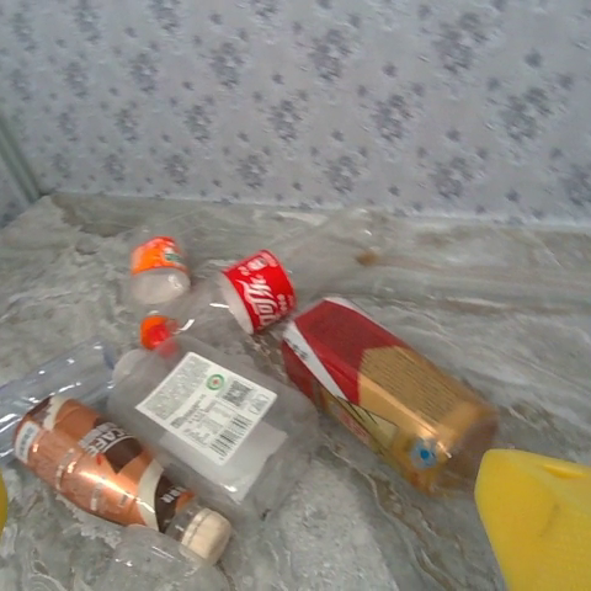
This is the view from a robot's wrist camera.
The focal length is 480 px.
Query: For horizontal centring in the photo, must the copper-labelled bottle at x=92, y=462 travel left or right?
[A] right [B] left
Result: [A] right
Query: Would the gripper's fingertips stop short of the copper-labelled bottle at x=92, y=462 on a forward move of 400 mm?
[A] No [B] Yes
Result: [A] No
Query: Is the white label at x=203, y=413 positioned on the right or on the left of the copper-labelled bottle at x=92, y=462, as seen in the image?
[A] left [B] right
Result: [B] right
